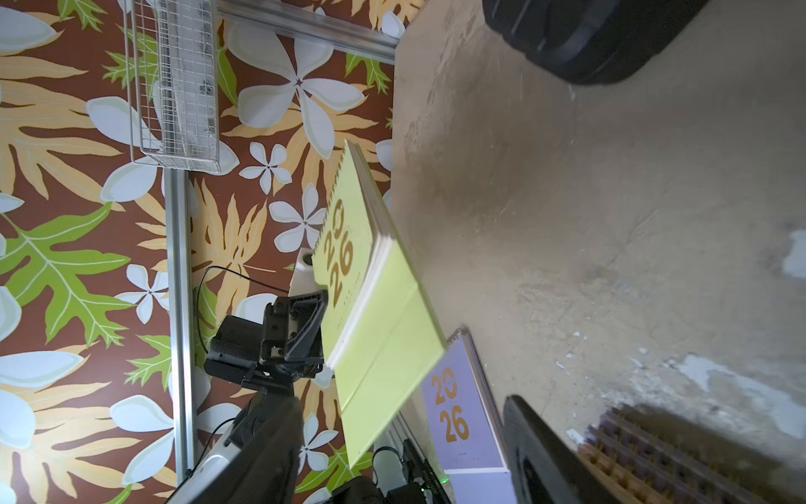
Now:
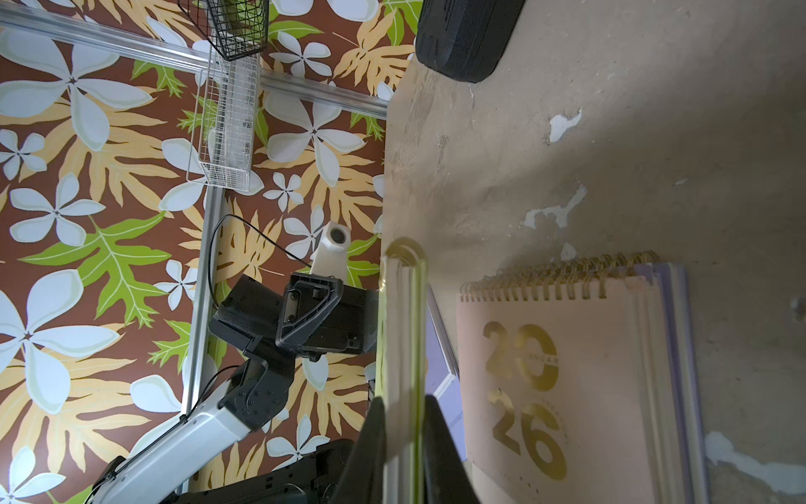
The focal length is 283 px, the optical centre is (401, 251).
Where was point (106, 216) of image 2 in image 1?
[29, 214]
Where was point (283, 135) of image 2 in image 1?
[258, 88]
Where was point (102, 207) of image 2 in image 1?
[19, 201]
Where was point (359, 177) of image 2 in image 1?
[359, 144]
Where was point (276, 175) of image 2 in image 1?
[253, 146]
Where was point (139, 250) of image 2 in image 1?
[85, 255]
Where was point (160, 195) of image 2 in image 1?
[99, 181]
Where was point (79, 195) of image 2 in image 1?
out of view
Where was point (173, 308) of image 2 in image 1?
[144, 321]
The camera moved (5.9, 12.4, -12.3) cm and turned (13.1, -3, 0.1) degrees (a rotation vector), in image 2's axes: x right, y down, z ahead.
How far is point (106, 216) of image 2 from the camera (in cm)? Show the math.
Match in image 1: (29, 214)
Lens distortion: small
Without the rotation = (29, 214) rotated by (-13.1, 3, -0.1) degrees = (68, 280)
Shift in y = 280 − 216 = 64 px
Pixels from centre = 280 − 251 = 29 px
Depth = (focal length × move down − pixels from centre × move ahead) / shift = (283 × 12.4 − 29 × (-12.3)) / 64 = (3509.2 − (-356.7)) / 64 = 3865.9 / 64 = 60.4 cm
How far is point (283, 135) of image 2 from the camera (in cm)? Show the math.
Match in image 1: (258, 88)
Lens distortion: small, but non-square pixels can throw off triangulation
Estimated depth ≈ 75.5 cm
